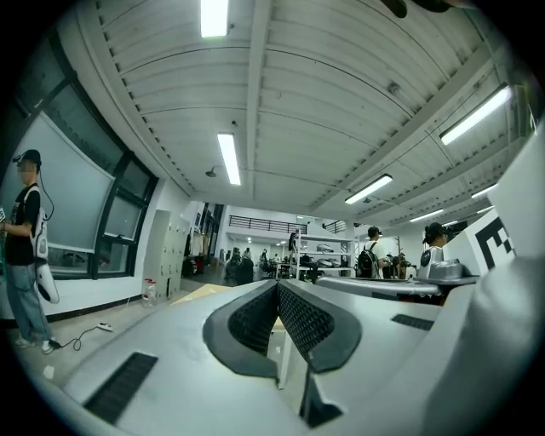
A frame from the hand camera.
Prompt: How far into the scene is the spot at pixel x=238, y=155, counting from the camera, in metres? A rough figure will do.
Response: about 2.0 m

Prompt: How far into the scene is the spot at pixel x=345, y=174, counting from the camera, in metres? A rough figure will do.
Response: about 2.2 m

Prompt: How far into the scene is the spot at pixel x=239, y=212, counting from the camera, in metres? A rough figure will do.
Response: about 5.3 m

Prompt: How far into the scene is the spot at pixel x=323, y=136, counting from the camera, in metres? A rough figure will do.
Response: about 1.5 m

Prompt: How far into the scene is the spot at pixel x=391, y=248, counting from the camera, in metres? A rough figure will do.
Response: about 4.9 m

